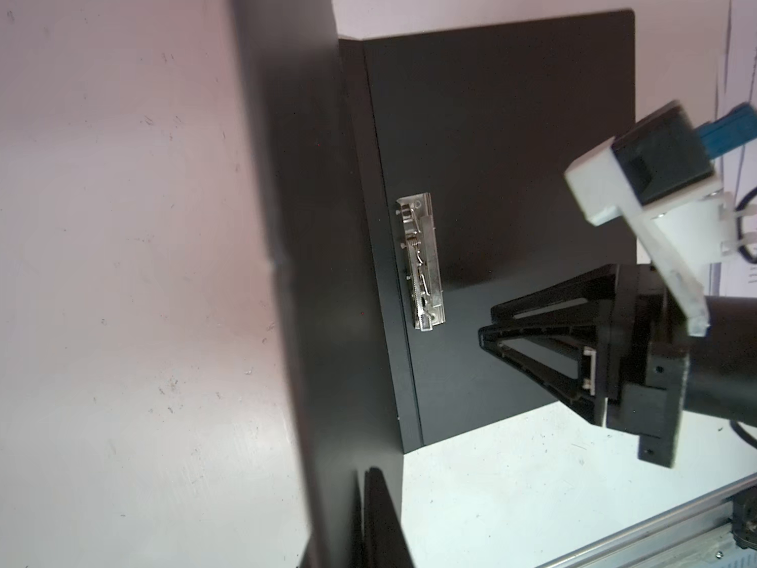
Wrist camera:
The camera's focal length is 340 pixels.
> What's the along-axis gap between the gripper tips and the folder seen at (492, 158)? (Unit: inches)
~9in
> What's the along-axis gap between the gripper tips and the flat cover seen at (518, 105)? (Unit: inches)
~10in
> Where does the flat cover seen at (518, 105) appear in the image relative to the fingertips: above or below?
Above
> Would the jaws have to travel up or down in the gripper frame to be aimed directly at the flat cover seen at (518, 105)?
Up
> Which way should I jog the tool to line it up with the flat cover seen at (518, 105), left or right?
Right
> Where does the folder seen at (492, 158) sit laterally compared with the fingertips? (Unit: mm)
118mm right
